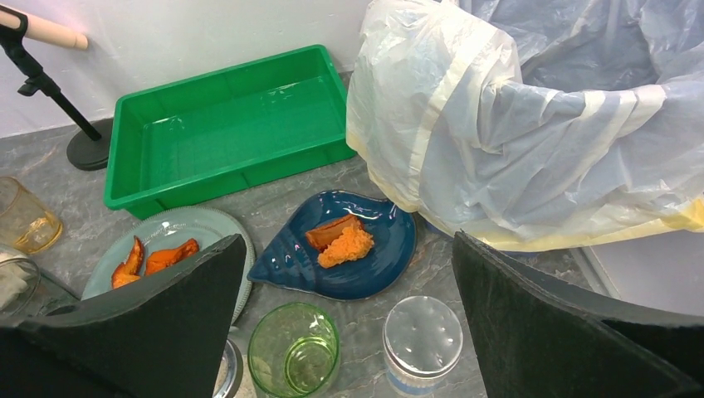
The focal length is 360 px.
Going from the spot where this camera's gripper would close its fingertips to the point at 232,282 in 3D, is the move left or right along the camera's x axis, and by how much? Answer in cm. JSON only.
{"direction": "left", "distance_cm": 4.3}

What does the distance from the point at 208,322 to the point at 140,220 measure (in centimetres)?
49.8

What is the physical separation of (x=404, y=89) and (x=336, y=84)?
35.1 cm

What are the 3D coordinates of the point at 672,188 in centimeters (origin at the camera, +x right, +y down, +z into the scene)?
(23.0, -0.8, 25.3)

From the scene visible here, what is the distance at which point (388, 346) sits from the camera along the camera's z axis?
0.260 metres

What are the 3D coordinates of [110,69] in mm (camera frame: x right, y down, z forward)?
(-419, -227, 619)

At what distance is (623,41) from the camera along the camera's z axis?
1.120 feet

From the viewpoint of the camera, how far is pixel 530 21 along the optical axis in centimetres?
37.9

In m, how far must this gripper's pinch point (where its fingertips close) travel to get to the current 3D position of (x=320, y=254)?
0.313

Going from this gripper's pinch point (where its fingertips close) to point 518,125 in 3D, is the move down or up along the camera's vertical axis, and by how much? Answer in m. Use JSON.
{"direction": "up", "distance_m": 0.065}

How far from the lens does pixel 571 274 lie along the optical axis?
16.74 inches

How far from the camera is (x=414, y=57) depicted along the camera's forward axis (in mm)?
235

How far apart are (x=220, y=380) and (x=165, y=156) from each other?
16.97 inches

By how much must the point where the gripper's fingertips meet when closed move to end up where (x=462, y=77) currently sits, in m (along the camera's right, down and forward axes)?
(0.071, -0.094, 0.074)

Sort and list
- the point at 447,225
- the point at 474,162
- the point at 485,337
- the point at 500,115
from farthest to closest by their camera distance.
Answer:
the point at 447,225 → the point at 474,162 → the point at 500,115 → the point at 485,337

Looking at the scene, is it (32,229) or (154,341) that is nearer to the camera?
(154,341)

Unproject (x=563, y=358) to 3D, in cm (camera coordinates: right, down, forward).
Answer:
(4.3, 3.2, 7.2)

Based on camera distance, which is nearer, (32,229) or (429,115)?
(429,115)

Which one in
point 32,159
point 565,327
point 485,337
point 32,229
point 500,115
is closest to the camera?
point 565,327

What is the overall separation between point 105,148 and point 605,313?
72.4 centimetres

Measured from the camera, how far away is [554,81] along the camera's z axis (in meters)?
0.403

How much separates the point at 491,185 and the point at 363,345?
9.09 inches

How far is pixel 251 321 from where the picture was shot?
1.408ft

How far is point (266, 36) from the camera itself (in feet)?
2.049

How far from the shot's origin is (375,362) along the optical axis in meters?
0.391

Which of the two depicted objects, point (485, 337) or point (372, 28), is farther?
point (372, 28)

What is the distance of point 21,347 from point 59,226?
0.618 m
